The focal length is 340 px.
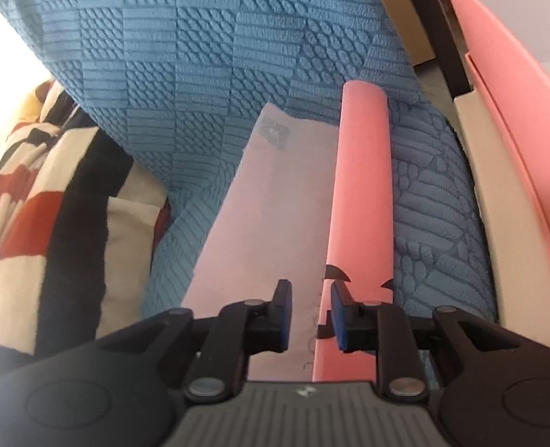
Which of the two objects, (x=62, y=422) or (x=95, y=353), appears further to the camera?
(x=95, y=353)

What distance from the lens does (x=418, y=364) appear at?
62 millimetres

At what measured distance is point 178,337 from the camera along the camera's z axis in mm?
78

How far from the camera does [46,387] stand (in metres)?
0.051

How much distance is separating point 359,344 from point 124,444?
72 mm

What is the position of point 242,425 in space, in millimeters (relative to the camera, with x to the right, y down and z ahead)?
(-6, 32, 47)

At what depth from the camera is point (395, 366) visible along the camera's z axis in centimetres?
6.2

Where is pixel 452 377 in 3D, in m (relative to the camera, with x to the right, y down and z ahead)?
(0.037, 0.034, 0.061)

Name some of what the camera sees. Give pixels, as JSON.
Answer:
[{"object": "upright pink panel", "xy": [359, 179]}, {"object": "pale panel", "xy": [256, 217]}, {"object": "striped cushion", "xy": [27, 222]}]

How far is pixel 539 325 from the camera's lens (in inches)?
6.08

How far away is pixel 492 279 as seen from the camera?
19.5 centimetres

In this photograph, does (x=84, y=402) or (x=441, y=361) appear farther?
(x=441, y=361)

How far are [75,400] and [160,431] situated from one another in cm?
1.9

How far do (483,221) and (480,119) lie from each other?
101mm

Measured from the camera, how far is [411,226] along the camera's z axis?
0.227 meters

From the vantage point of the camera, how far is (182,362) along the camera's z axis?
0.249ft
